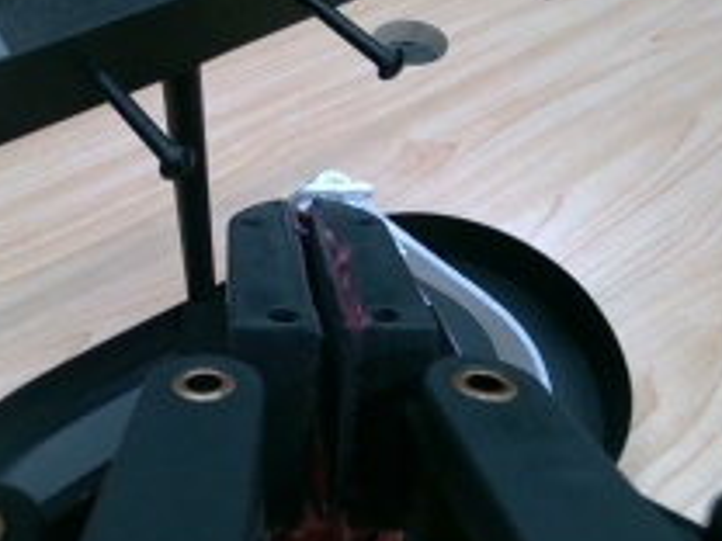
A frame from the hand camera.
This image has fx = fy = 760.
The distance from the camera to the black peg rack at pixel [185, 67] is 19.9 cm.
In this image, the depth of the spot at pixel [213, 390] is roughly 7.0 cm.
The distance separating the spot at pixel [213, 390] and the black peg rack at pixel [185, 67] is roughly 15.0 cm.
Relative to the camera, the spot at pixel [508, 182] sits at a depth of 43.0 cm.
In this image, the depth of the spot at pixel [553, 133] is roughly 45.7 cm.
From the viewpoint of this photo, the spot at pixel [470, 171] is 43.2 cm away.
Looking through the camera, the spot at pixel [678, 84] is about 49.2 cm away.
